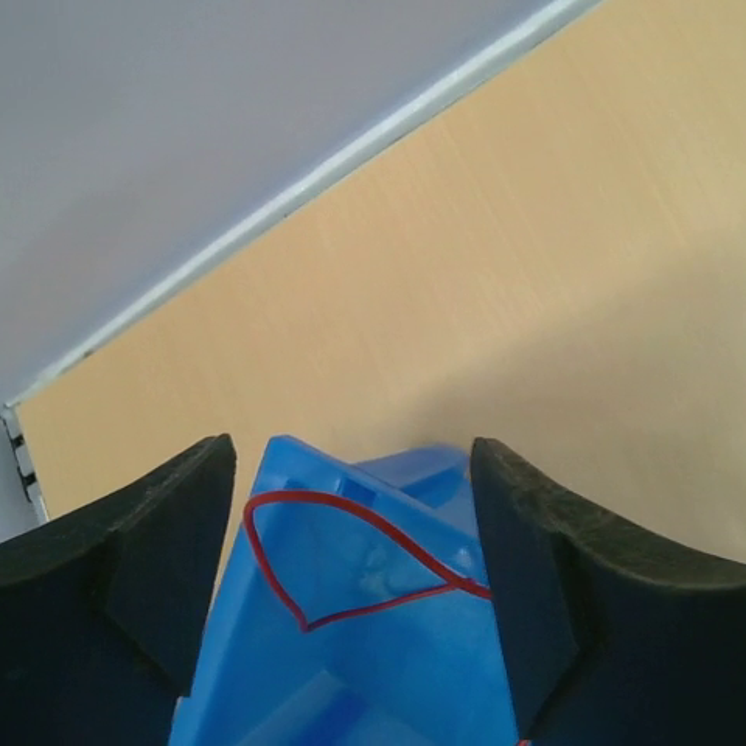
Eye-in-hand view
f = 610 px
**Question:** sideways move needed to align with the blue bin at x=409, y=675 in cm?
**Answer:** 2.3 to the right

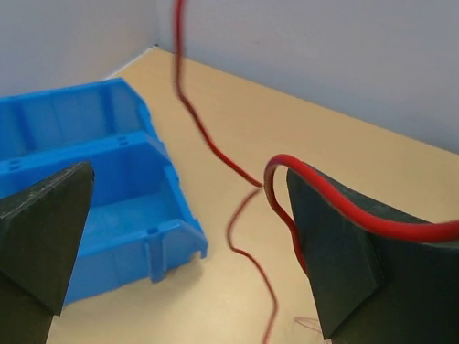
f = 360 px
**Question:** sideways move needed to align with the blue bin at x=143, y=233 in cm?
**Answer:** 5.8 to the left

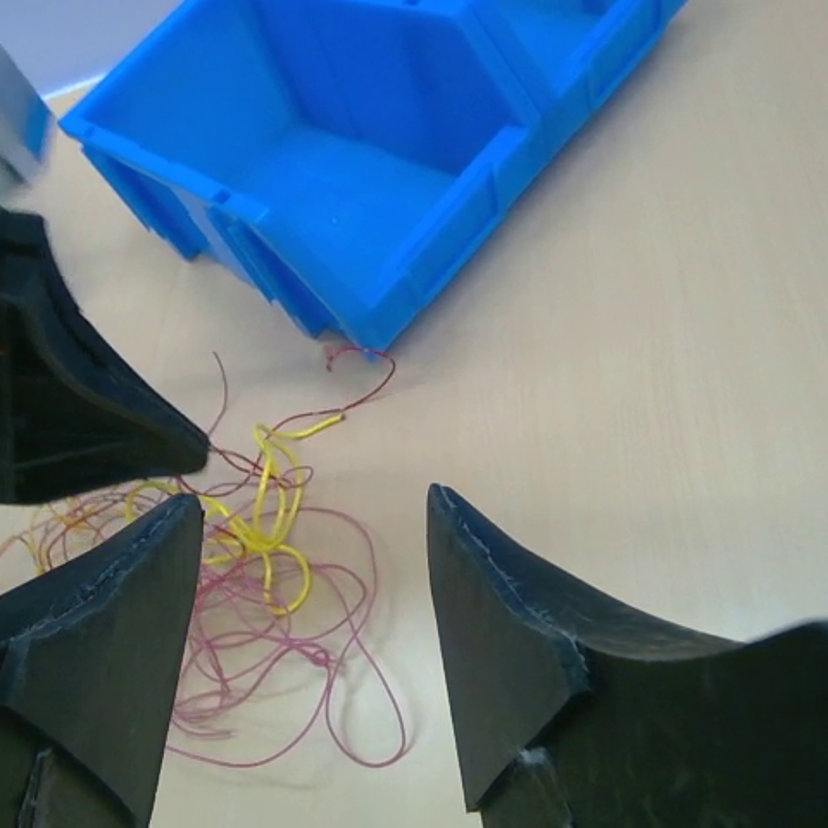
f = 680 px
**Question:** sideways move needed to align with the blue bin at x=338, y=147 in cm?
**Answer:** 0.9 to the right

